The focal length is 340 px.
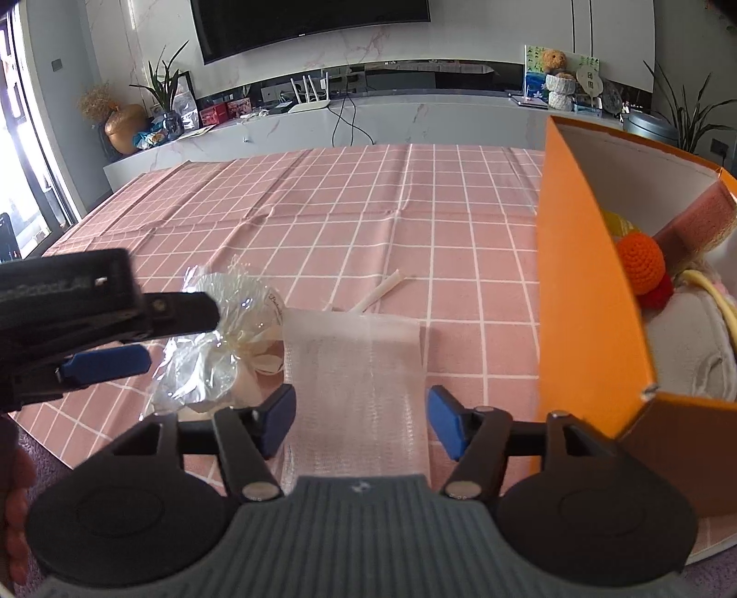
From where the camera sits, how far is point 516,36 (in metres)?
1.115

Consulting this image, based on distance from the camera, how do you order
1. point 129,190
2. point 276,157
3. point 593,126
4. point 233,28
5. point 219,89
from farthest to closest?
point 219,89, point 233,28, point 129,190, point 276,157, point 593,126

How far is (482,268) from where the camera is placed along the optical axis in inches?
11.06

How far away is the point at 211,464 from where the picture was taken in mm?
176

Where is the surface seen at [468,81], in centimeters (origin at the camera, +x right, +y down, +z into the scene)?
(51.6, -112.0, 137.0)

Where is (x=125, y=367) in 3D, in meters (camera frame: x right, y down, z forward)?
(-0.136, 0.034, 0.162)

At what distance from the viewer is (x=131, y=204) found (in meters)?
0.576

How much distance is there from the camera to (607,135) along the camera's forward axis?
0.761 ft

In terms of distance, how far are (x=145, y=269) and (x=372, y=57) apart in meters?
1.597

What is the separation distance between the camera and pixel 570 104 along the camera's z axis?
1.161 metres

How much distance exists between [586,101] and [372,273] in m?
1.632

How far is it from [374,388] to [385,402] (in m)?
0.011

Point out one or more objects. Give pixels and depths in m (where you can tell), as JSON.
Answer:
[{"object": "white stick", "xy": [380, 295], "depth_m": 0.271}, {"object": "open orange box", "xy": [585, 295], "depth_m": 0.125}, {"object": "flat translucent mesh sleeve", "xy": [355, 368]}, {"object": "orange crocheted ball", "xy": [640, 262], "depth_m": 0.166}, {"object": "pink roll", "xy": [700, 216]}]

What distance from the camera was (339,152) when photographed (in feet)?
1.807

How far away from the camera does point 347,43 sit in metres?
1.337

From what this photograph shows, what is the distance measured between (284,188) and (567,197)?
38.4cm

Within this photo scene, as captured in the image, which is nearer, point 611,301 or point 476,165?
point 611,301

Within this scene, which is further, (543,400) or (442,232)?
(442,232)
